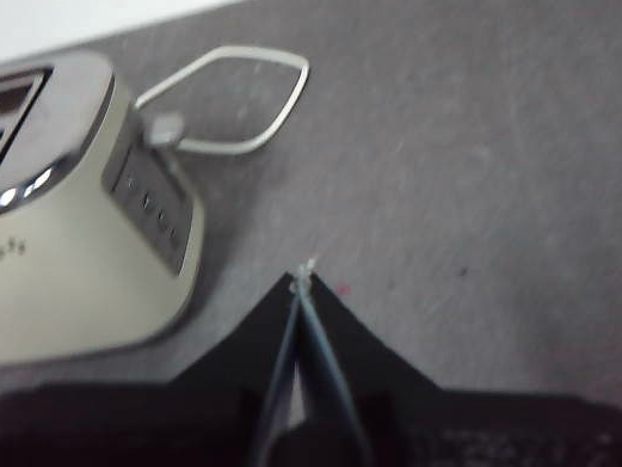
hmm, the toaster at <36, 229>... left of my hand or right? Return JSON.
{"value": "left"}

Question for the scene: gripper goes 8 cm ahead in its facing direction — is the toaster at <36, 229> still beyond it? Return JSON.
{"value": true}

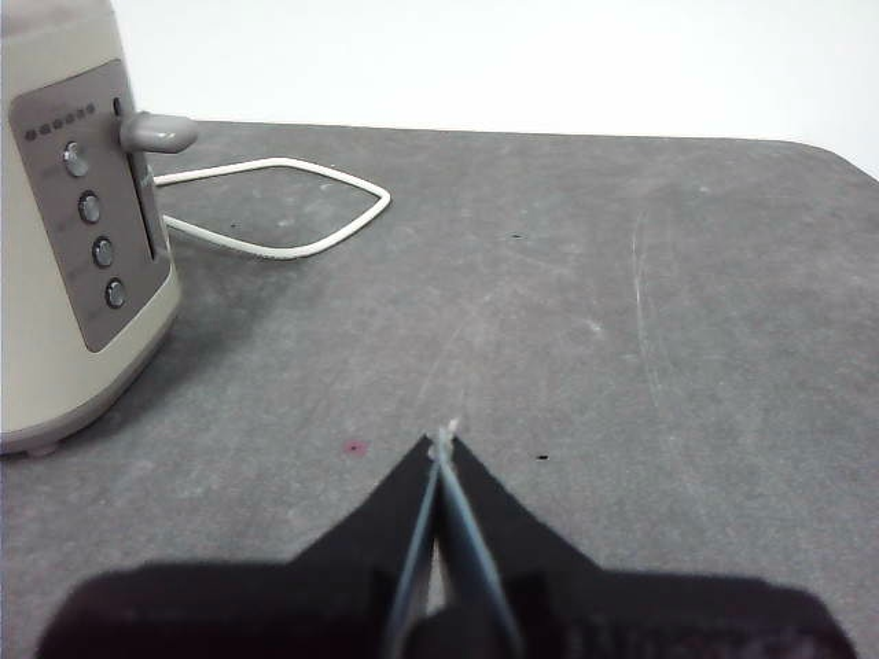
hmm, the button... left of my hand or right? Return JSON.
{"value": "left"}

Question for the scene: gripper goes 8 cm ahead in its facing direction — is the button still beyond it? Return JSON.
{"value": true}

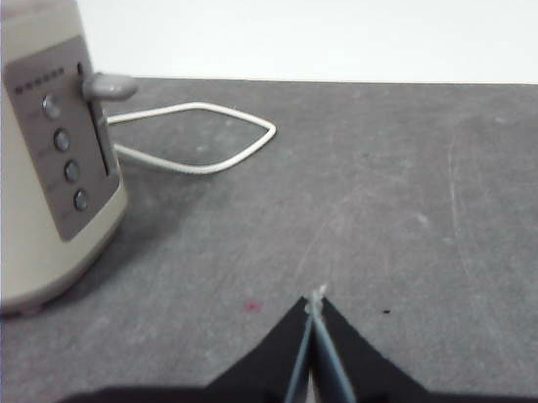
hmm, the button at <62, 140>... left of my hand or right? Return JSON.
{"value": "left"}

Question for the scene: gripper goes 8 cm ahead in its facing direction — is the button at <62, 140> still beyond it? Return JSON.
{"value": true}

